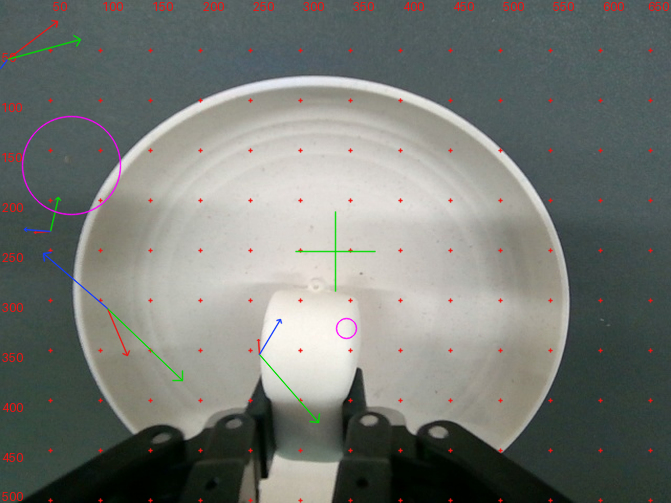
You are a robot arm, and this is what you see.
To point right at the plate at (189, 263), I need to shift 5.6 centimeters left and 5.7 centimeters up.
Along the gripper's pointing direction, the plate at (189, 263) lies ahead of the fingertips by 2.0 centimeters.
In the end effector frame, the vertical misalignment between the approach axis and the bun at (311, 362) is 3.0 centimeters up.
